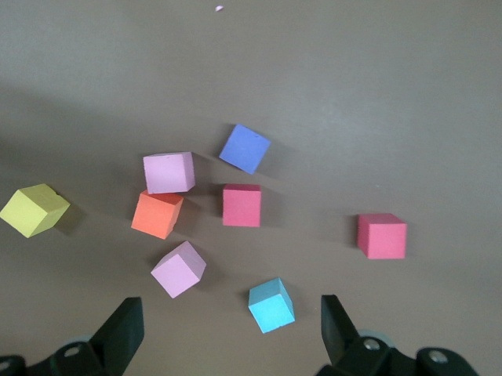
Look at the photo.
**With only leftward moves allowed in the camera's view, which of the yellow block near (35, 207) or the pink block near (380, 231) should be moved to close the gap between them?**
The pink block.

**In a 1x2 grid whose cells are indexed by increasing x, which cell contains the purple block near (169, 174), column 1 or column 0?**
Column 0.

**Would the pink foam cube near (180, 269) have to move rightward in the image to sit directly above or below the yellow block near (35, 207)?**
No.

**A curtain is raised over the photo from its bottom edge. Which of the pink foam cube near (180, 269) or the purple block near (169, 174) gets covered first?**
The pink foam cube.

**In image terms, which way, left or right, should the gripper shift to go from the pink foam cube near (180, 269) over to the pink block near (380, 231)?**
Right.

